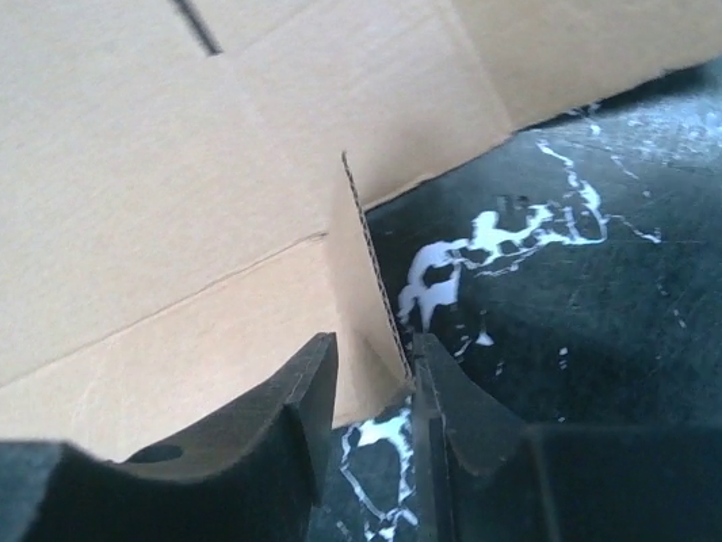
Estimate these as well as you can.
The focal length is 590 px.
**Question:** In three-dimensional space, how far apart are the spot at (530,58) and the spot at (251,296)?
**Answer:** I get 11.5cm.

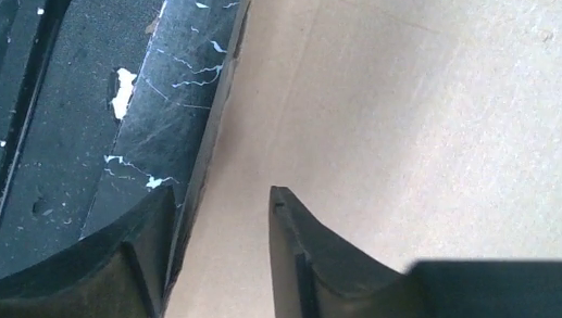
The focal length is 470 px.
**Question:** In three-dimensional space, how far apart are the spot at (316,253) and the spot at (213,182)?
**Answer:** I get 10.3cm.

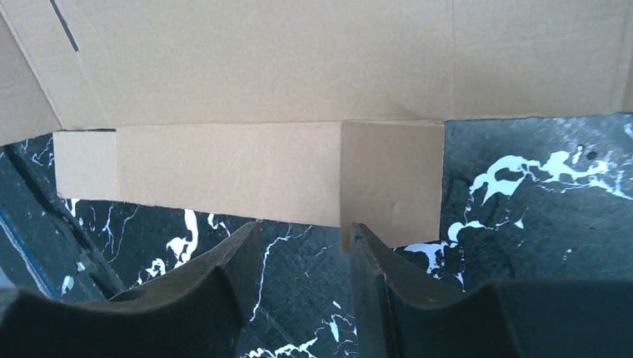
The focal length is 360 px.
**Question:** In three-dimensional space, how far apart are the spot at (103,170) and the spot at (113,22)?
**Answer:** I get 11.9cm.

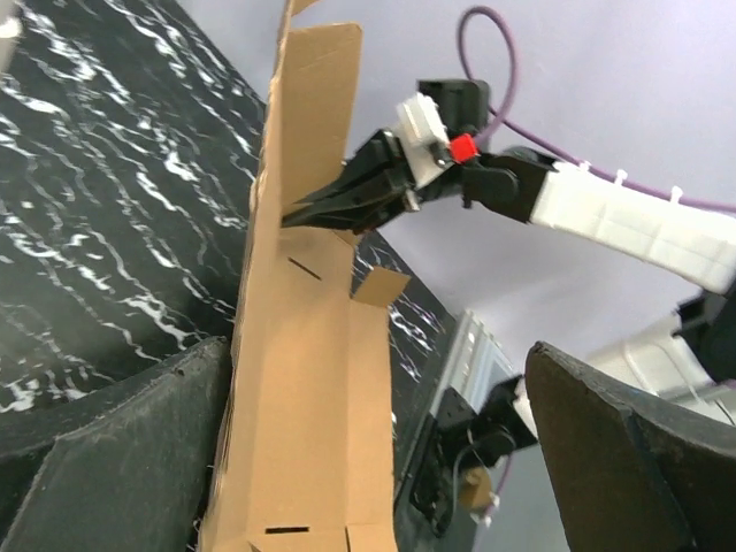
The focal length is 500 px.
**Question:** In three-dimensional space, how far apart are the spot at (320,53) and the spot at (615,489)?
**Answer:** I get 29.5cm.

